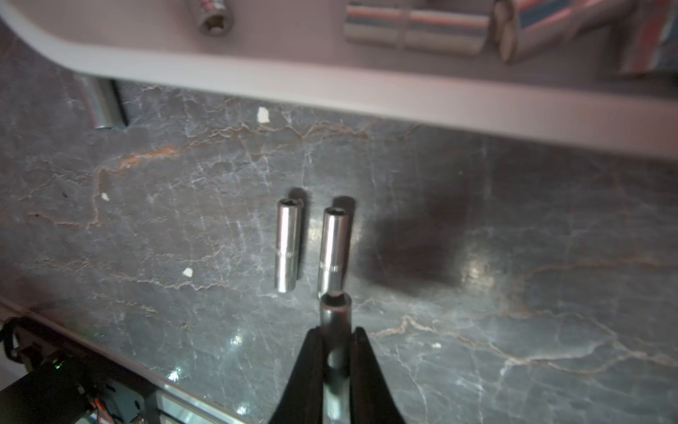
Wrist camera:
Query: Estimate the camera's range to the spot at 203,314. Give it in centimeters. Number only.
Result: 17.5
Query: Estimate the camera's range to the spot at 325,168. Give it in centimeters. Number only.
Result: 11.6
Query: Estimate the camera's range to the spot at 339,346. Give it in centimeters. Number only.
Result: 9.0
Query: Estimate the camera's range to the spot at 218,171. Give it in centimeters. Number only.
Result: 13.7
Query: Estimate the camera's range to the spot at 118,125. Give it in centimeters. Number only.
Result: 14.9
